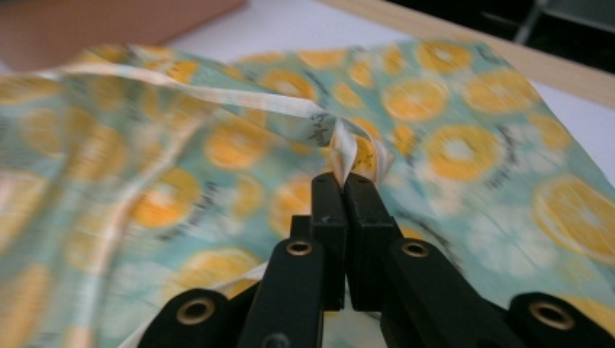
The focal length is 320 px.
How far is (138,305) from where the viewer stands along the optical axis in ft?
0.51

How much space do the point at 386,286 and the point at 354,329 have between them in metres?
0.09

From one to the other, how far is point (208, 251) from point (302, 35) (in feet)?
0.84

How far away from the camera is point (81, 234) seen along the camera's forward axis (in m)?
0.18

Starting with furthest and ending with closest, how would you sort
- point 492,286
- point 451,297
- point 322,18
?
1. point 322,18
2. point 492,286
3. point 451,297

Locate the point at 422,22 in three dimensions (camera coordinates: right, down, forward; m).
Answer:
(0.146, -0.191, 0.397)

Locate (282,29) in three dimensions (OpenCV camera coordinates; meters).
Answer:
(-0.027, -0.157, 0.343)

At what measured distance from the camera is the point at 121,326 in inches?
5.86

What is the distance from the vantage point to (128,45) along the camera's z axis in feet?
0.98

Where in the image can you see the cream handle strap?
(341, 141)

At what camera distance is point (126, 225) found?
0.18m

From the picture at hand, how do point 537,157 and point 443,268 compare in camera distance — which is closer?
point 443,268

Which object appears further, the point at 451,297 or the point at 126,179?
the point at 126,179

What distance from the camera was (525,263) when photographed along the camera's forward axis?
0.17 m

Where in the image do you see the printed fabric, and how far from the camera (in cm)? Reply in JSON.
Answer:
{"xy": [470, 131], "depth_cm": 22.3}

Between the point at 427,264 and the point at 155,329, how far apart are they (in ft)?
0.17

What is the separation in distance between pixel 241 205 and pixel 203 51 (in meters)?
0.21

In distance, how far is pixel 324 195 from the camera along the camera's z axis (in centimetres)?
9.1

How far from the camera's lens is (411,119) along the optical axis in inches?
9.29
